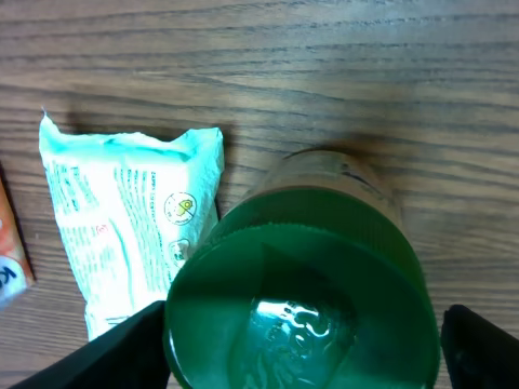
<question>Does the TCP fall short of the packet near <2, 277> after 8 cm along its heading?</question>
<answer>nope</answer>
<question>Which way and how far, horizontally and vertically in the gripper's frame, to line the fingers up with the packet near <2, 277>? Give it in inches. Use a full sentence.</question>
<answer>To line the gripper up with the packet near <2, 277> in its own frame, it should move 6.1 in to the left and 1.5 in down.</answer>
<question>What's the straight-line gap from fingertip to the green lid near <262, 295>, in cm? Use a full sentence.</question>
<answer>Measured at the fingertips, my distance to the green lid near <262, 295> is 2.2 cm.</answer>
